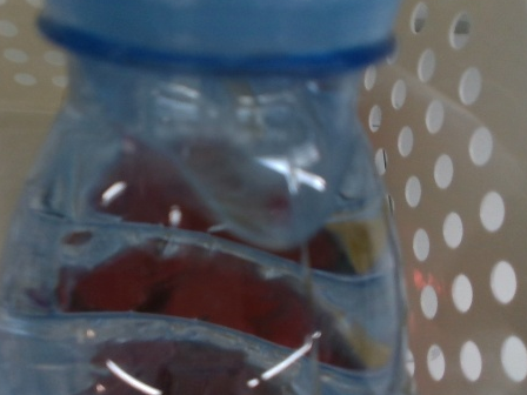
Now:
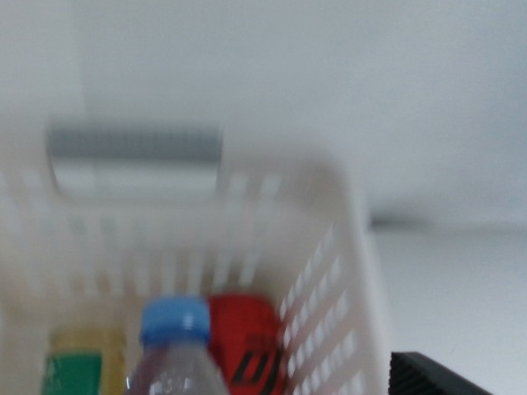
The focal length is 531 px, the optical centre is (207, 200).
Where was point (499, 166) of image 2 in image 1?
out of view
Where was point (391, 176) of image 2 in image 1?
out of view
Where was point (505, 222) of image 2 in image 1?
out of view
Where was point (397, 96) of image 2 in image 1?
out of view
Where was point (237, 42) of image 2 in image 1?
out of view
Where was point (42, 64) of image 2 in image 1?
out of view
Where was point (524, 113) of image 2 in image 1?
out of view
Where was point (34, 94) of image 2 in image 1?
out of view
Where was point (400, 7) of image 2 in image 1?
out of view
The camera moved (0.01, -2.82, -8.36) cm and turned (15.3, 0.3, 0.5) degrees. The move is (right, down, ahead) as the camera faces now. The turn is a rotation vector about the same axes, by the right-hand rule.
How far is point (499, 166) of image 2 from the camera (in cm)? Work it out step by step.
Match in image 1: out of view, so can't triangulate
Depth ≈ 33.3 cm
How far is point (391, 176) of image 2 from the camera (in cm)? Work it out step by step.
Match in image 1: out of view, so can't triangulate
Depth ≈ 34.0 cm
